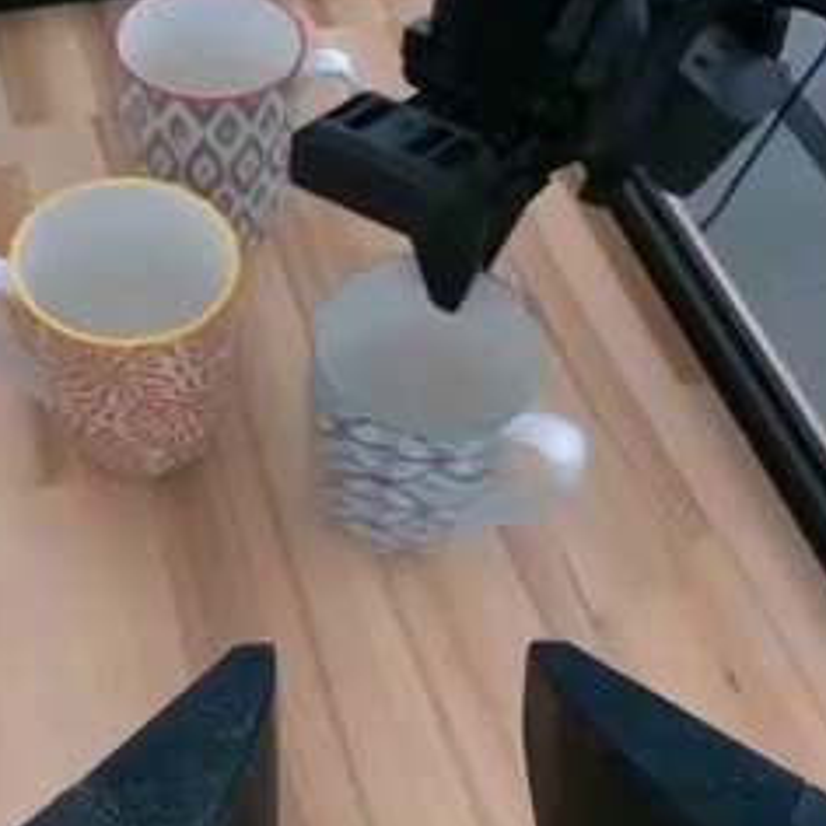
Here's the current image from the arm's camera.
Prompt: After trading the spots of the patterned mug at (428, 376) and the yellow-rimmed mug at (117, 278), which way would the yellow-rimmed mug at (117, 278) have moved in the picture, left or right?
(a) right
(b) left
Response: a

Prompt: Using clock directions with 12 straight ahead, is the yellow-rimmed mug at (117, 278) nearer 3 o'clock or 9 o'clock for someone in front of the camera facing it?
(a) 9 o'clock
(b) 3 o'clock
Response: b

